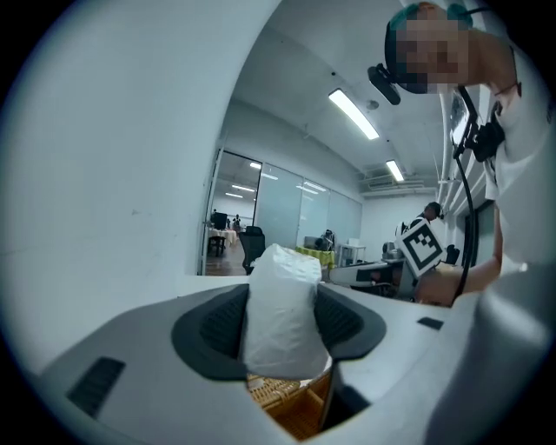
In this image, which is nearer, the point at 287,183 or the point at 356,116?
the point at 356,116

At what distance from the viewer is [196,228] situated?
1072 mm

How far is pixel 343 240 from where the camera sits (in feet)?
13.19

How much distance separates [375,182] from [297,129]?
349.4cm

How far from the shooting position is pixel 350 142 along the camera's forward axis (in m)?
2.77

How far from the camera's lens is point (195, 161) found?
509 millimetres

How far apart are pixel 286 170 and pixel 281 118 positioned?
44.92 inches

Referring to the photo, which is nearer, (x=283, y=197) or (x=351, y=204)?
(x=283, y=197)

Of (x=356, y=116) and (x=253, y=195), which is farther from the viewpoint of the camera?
(x=253, y=195)

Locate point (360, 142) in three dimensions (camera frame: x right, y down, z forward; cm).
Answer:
(198.7, -195.8, 264.4)

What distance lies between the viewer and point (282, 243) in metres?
2.73

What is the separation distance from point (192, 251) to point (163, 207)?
0.82 m

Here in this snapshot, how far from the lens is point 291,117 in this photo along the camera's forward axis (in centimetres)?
228.6

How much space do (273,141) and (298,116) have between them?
742mm

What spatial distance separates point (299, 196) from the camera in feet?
9.73

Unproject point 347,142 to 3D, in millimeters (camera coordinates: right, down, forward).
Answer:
(1704, -1979, 2759)

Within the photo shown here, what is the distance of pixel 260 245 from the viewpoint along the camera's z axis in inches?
83.36
